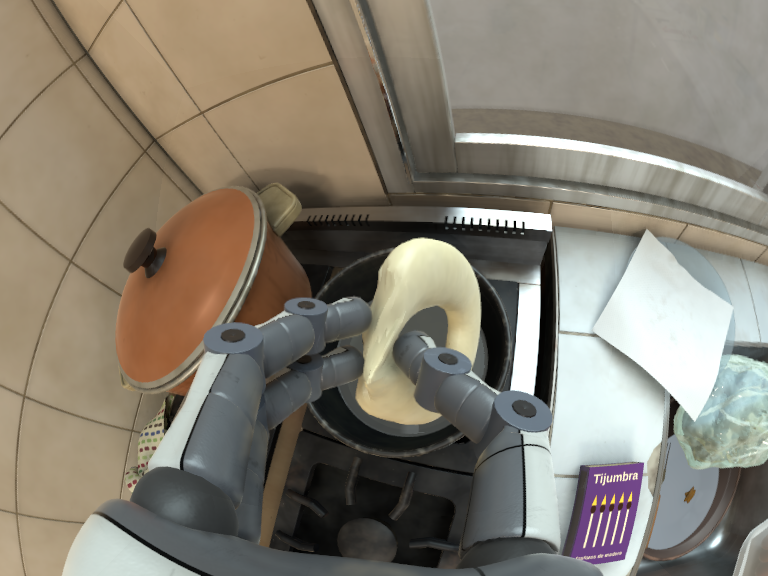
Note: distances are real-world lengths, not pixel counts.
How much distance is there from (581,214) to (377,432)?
1.191ft

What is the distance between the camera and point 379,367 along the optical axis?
0.361 ft

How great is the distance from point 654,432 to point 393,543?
1.040 ft

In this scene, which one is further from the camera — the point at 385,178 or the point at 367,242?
the point at 367,242

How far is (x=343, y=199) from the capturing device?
1.419 feet

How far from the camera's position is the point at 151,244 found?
0.226 m

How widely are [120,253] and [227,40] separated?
1.200 ft

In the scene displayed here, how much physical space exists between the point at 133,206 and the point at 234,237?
1.034ft

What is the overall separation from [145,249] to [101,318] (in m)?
0.258

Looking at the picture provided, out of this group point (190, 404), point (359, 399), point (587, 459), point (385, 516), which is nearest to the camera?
point (190, 404)

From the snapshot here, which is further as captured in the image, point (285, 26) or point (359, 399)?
point (285, 26)

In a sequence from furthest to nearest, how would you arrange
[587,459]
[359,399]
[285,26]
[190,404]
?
[587,459], [285,26], [359,399], [190,404]

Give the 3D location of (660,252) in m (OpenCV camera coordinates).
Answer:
(0.374, -0.048, 0.271)

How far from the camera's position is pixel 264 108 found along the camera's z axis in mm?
297

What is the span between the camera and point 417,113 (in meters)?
0.285

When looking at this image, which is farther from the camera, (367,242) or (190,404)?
(367,242)

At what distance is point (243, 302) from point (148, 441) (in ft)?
1.212

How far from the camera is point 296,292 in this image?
32.4cm

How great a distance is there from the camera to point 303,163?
1.240 feet

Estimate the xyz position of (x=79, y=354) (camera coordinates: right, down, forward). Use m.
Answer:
(-0.477, 0.104, 0.274)

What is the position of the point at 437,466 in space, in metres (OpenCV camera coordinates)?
(0.055, 0.185, 0.263)

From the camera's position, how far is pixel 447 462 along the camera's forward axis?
0.262 m

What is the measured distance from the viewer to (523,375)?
291 mm
